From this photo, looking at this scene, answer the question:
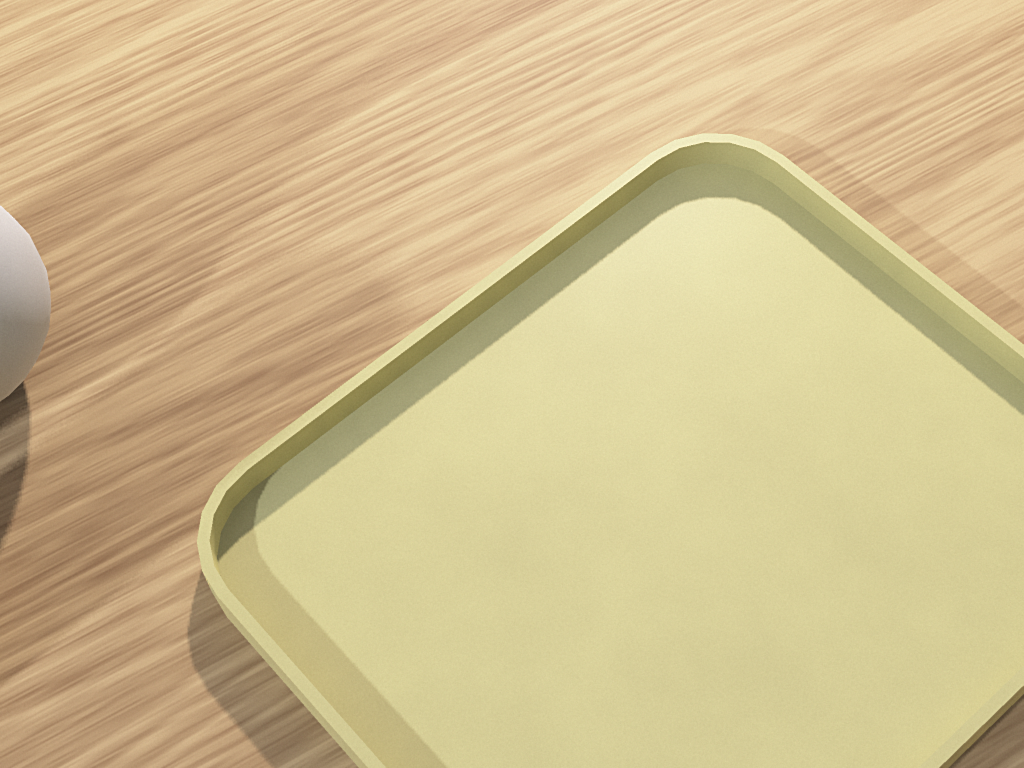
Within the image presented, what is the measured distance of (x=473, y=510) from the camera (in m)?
0.49

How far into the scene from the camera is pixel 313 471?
19.74 inches

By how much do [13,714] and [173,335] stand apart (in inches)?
4.89

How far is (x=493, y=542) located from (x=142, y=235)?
0.516 feet

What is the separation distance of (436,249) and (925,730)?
206 mm

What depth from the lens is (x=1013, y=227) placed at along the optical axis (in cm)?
53.8

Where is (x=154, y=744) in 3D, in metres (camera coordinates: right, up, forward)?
(-0.095, -0.096, 0.464)

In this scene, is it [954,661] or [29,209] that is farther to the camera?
[29,209]

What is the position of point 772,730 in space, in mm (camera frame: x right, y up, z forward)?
(68, -90, 456)

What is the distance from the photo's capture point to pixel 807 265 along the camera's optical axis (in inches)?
20.89

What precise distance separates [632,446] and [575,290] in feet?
0.18

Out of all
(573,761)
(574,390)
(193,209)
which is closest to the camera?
(573,761)

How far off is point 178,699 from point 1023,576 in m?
0.23

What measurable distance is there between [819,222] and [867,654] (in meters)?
0.14

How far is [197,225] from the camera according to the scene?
1.813 ft

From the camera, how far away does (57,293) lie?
54.1cm

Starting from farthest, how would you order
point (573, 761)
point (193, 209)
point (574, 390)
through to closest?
point (193, 209), point (574, 390), point (573, 761)

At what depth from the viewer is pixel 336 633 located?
18.71 inches

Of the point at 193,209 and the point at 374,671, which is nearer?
the point at 374,671

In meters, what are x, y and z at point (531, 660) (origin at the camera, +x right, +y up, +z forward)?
(0.005, -0.074, 0.469)

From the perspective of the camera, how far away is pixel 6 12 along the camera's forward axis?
604mm

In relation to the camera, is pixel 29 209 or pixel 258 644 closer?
pixel 258 644

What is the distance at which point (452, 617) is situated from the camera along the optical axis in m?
0.48
